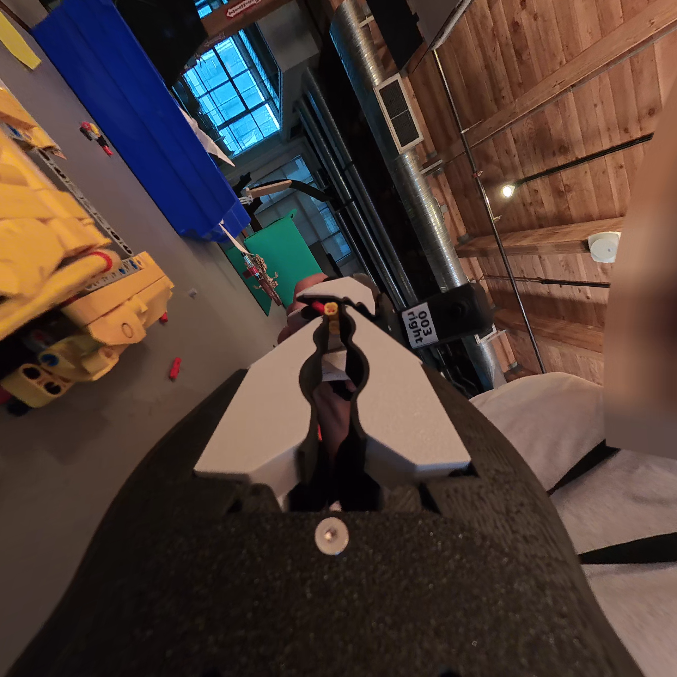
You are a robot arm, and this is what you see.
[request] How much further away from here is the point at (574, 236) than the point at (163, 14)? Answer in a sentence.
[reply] From the camera, the point at (574, 236) is more distant than the point at (163, 14) by 157.4 cm.
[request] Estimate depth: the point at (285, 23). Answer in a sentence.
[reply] Seen from the camera, the point at (285, 23) lies at a depth of 422.5 cm.
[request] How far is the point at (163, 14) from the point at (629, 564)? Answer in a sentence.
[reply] The distance separating the point at (163, 14) and the point at (629, 564) is roughly 169.5 cm.
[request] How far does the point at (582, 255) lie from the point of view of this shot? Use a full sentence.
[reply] The distance from the camera to the point at (582, 255) comes out to 290.1 cm.
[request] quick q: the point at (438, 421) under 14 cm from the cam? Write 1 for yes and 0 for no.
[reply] 1
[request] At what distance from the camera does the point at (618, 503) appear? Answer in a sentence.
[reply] Relative to the camera, the point at (618, 503) sits at a depth of 22.9 cm.
